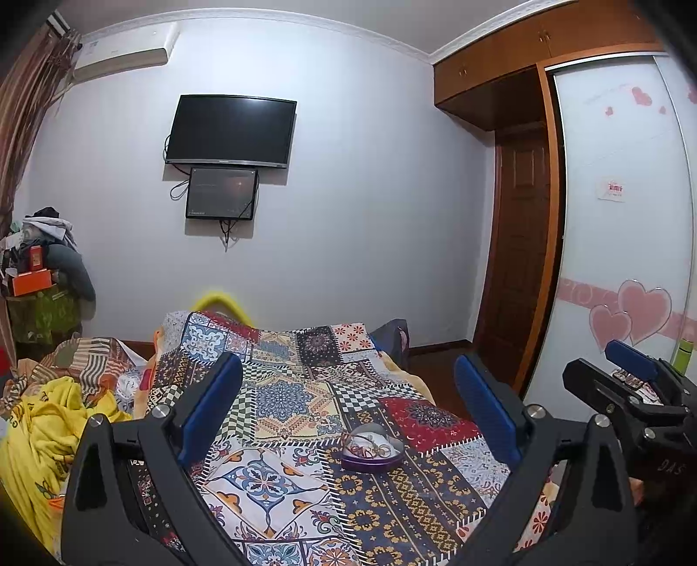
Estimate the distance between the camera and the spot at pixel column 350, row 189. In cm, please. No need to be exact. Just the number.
163
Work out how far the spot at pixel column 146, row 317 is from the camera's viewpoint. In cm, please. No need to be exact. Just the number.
130
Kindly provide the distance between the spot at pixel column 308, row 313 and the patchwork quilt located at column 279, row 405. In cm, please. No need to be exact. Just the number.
121
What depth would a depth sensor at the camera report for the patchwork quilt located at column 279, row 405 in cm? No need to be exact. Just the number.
49
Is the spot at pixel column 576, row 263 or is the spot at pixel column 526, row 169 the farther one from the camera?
spot at pixel column 526, row 169
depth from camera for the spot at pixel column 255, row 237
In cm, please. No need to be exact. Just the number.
148
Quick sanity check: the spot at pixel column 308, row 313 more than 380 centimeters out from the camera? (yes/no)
no
